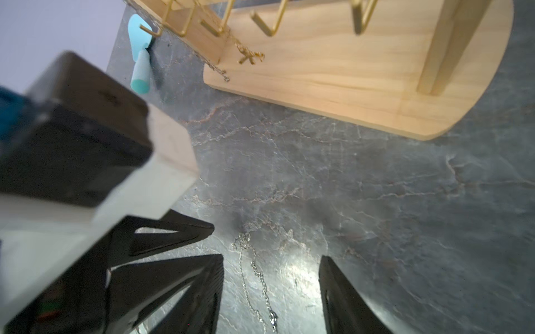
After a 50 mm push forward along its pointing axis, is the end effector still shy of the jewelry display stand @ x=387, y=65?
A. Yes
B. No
A. Yes
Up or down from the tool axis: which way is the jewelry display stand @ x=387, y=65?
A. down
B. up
B. up
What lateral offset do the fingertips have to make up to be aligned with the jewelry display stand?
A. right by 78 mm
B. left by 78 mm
A. right by 78 mm
